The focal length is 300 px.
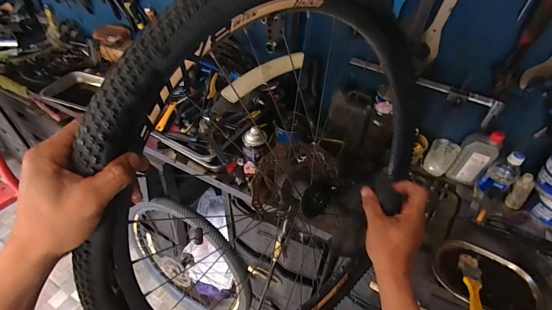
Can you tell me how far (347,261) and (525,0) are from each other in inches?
25.74

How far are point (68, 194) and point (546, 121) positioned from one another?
0.950 meters

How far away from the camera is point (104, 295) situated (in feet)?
1.025

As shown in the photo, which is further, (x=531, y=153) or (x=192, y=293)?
(x=192, y=293)

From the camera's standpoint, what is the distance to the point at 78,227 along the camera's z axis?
0.831 feet

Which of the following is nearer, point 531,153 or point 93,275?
point 93,275

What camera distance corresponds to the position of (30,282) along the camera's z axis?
248 millimetres

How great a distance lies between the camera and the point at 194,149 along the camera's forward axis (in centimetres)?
83.3

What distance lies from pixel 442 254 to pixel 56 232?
757 mm

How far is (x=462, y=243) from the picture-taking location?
0.719 metres

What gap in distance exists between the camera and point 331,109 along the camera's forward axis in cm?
94.1

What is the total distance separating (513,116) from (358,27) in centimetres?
54.0

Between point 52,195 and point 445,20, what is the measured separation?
0.823 metres

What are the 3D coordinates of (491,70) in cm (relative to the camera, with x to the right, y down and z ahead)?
(51.3, -20.0, 70.5)

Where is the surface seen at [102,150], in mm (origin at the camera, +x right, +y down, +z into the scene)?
(-154, -4, 264)

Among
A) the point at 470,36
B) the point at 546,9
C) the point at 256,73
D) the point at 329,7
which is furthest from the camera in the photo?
the point at 470,36

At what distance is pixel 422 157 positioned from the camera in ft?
3.016

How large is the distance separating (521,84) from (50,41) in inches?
73.67

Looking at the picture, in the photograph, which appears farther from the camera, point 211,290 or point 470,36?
point 211,290

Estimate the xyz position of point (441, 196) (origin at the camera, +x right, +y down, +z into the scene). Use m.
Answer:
(0.461, 0.116, 0.829)

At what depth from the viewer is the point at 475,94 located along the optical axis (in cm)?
75.1

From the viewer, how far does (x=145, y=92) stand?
27.4cm

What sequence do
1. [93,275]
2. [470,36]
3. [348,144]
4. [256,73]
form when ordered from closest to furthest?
[93,275]
[256,73]
[470,36]
[348,144]
